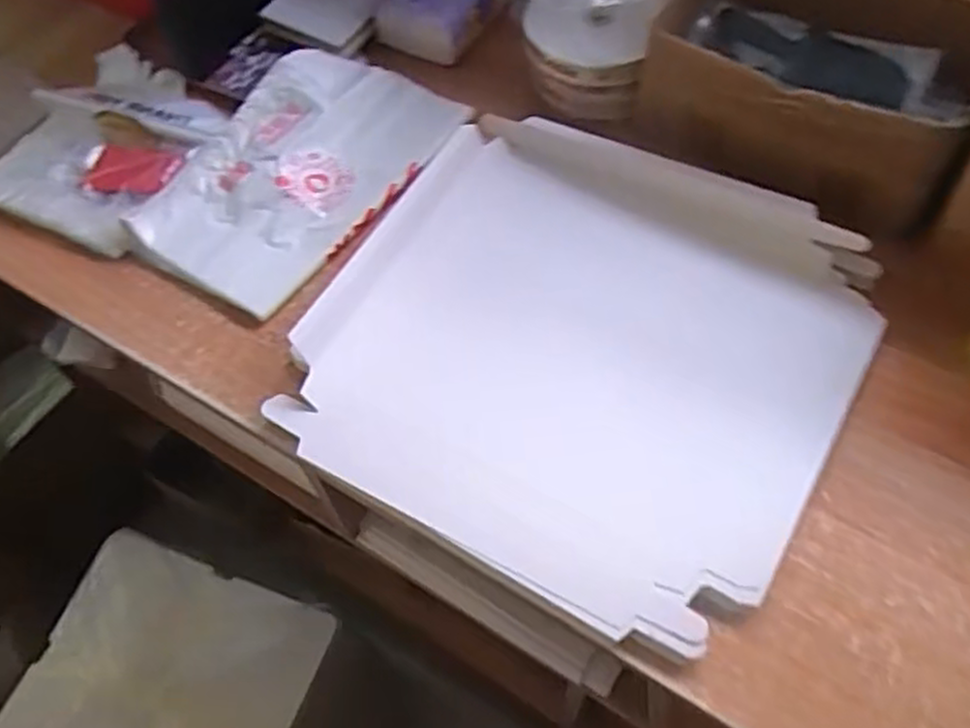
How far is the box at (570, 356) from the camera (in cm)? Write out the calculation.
Edges: (300, 317), (792, 539)
Actual span ≈ 43.0 cm
Span in the image = √((792 − 300)² + (539 − 317)²) = 540 px
Focal length ≈ 770 px
Distance = focal length × actual span / span in the image = 770 × 43.0 / 540 = 61.3 cm
